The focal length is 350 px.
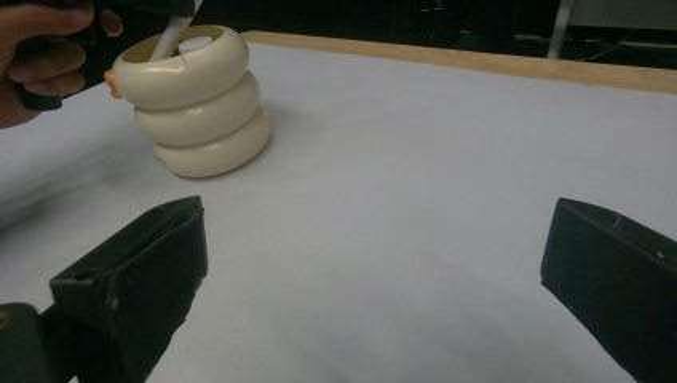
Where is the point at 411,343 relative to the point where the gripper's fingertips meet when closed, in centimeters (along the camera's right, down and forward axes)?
(2.7, 6.8, 5.5)

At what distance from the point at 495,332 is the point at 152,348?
154 millimetres

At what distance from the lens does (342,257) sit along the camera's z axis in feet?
0.698

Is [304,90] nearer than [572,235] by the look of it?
No

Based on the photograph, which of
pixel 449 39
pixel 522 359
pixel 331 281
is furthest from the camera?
pixel 449 39

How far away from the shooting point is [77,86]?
271 mm

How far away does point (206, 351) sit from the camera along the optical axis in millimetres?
180

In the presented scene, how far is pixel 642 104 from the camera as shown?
11.07 inches

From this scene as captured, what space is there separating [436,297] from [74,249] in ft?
0.838

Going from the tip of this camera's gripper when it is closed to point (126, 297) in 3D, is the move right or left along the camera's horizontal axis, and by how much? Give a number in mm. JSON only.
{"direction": "left", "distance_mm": 45}

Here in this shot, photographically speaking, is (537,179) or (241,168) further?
(241,168)

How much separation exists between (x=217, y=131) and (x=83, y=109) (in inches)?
12.62

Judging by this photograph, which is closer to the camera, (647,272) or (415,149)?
(647,272)

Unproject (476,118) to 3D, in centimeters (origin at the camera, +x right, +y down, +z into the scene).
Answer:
(12.1, -6.3, 30.2)

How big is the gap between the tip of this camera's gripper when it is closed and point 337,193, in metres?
0.144

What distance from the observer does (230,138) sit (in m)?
0.275

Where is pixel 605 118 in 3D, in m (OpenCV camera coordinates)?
(0.214, -0.058, 0.276)

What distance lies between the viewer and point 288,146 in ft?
1.033

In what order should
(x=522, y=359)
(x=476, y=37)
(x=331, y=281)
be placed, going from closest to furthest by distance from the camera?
(x=522, y=359), (x=331, y=281), (x=476, y=37)

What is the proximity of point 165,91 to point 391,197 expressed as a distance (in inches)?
6.82

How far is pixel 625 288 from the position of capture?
2.59 inches

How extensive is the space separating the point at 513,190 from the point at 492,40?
172.2 centimetres

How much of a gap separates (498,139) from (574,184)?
66 mm

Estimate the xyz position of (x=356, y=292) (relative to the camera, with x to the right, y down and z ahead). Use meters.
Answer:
(0.010, 0.057, 0.193)

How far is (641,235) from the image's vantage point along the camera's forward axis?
67 millimetres

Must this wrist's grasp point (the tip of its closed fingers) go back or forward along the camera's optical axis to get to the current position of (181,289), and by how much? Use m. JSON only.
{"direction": "back", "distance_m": 0.038}

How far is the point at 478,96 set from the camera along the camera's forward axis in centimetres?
33.1
